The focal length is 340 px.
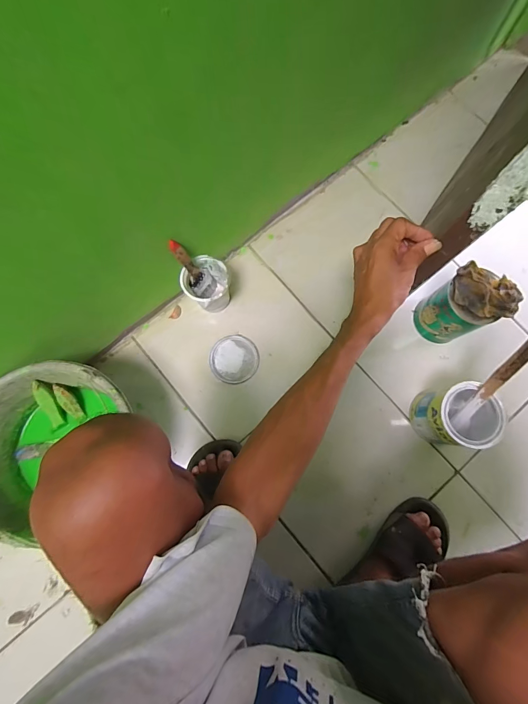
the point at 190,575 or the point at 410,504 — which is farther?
the point at 410,504

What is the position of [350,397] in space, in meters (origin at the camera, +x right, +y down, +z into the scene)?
(0.169, 0.089, 0.671)

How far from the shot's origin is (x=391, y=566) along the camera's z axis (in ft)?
1.837

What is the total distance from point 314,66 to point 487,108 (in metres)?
0.439

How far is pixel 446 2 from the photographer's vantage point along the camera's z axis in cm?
67.6

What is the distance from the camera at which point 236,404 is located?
66.9cm

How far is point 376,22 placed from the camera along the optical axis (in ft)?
2.208

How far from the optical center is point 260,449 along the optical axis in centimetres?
33.9

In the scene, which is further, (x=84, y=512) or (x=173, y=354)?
(x=173, y=354)

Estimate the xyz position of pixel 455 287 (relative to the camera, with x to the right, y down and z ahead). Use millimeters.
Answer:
(317, -107, 568)

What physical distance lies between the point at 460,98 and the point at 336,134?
32.4 cm

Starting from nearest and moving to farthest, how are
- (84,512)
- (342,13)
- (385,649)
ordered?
(84,512) < (385,649) < (342,13)

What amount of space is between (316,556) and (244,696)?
0.410 meters

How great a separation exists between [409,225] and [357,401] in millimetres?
366

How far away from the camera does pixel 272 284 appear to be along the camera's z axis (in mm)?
709

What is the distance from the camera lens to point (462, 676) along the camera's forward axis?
0.286 metres

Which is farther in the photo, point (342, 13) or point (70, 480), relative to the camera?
point (342, 13)

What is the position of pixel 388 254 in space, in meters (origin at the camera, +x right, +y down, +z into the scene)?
(0.140, -0.110, 0.387)

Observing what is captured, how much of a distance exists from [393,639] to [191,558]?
0.828 feet

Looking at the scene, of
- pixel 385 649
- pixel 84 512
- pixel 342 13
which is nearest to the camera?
pixel 84 512

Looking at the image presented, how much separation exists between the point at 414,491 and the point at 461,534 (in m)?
0.113

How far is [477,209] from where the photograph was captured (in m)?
0.335

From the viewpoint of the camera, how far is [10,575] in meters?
0.626
